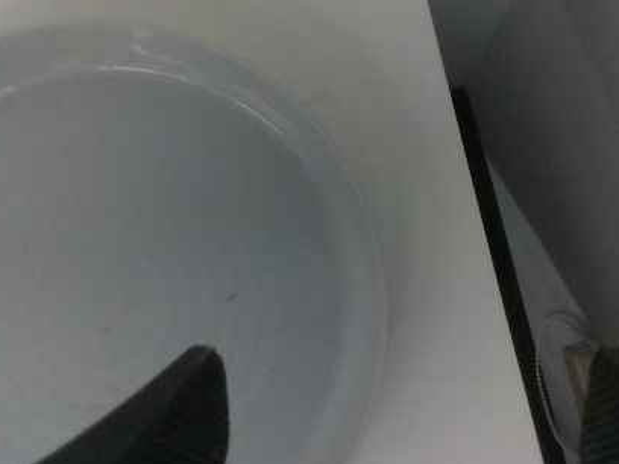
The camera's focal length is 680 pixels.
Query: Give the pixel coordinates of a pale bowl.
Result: column 85, row 243
